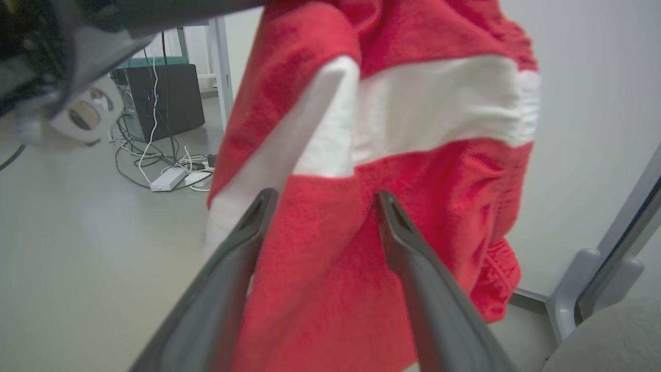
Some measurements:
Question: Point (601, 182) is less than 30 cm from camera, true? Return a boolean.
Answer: false

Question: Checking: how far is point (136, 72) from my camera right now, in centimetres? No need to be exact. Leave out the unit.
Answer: 145

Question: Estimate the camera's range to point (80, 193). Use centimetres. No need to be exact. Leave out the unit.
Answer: 109

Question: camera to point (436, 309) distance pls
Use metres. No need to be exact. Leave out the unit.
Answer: 0.06

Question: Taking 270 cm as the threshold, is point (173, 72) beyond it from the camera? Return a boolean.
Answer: false

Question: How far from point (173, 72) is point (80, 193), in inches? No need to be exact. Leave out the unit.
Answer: 40

